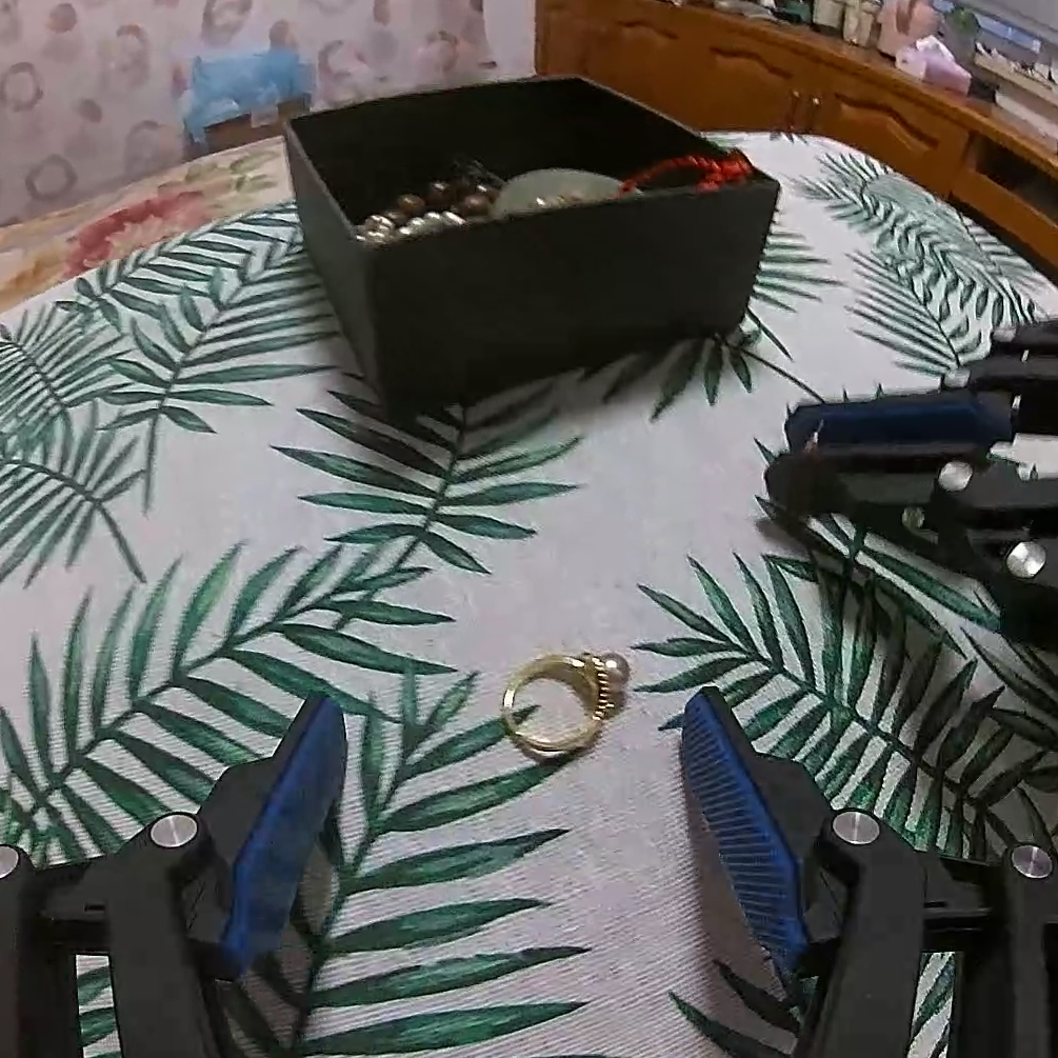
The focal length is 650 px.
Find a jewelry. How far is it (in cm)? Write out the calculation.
Position in the image: (596, 678)
Edge pixels: (501, 706), (621, 704)
Apparent size = sqrt((621 - 501)^2 + (706 - 704)^2) = 120 px
Actual size: about 2.5 cm
Depth = focal length * actual size / apparent size = 650 * 2.5 / 120 = 13.5 cm
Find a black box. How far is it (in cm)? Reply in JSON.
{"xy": [478, 307], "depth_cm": 15.6}
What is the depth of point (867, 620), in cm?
14.2
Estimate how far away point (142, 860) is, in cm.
6.6
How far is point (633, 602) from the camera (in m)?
0.145
